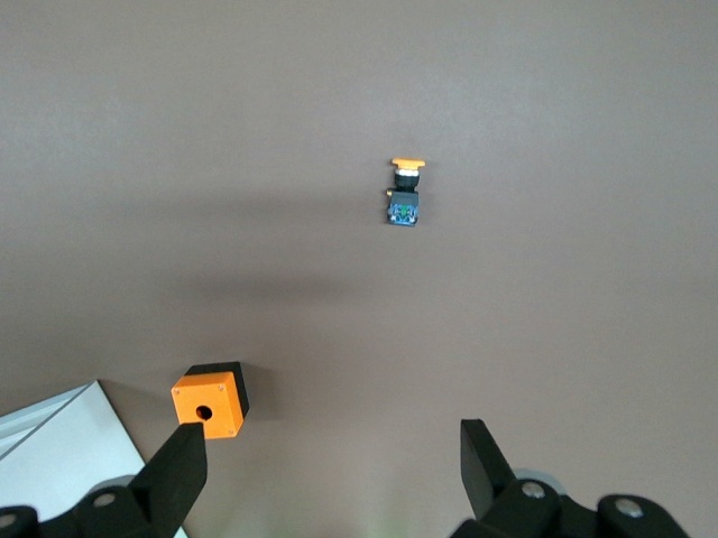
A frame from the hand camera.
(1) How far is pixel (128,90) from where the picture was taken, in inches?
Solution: 20.4 inches
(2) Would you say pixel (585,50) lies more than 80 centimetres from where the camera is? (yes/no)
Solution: no
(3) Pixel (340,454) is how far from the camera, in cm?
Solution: 63.9 centimetres
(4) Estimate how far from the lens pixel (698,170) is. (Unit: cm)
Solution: 51.9 centimetres
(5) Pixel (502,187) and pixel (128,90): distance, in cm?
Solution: 46.8 centimetres
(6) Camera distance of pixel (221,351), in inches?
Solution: 23.7 inches
